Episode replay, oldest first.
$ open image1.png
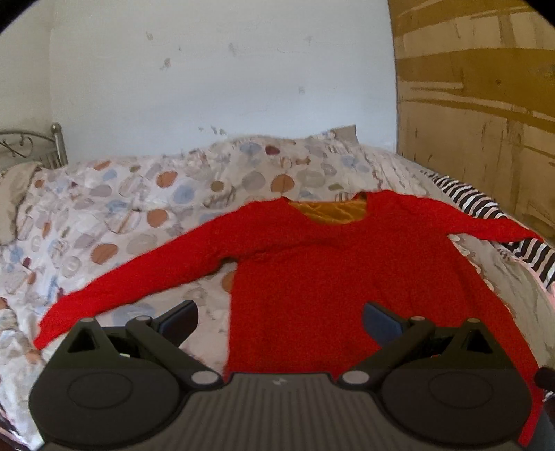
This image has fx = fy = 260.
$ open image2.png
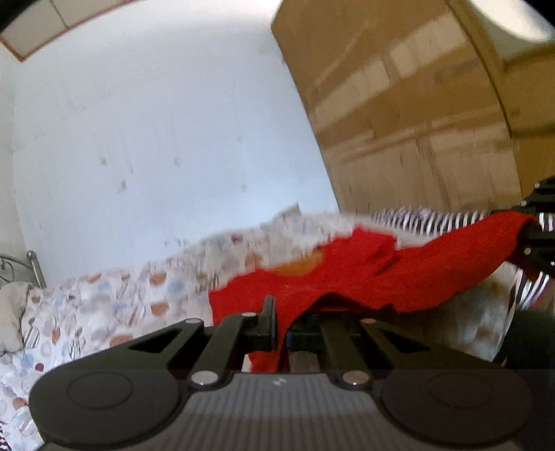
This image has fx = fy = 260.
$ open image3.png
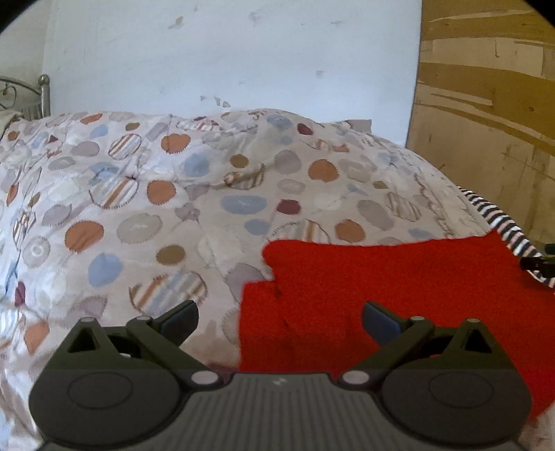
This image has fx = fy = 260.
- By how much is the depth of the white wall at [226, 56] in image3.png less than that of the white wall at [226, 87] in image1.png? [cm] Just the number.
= 20.9
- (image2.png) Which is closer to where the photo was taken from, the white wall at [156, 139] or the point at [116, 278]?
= point at [116, 278]
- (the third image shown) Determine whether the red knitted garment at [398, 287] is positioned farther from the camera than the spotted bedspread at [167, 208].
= Nope
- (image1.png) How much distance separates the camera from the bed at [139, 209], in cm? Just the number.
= 54.6
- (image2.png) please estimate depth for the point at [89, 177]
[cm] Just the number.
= 134.7
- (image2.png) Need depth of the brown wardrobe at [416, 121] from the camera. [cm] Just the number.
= 89.4
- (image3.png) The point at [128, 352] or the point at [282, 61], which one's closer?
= point at [128, 352]
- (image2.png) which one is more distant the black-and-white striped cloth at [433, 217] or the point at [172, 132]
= point at [172, 132]
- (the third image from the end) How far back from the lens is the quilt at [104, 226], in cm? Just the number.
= 47.7
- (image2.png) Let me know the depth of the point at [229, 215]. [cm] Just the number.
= 164.4
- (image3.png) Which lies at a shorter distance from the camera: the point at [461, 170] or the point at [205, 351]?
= point at [205, 351]
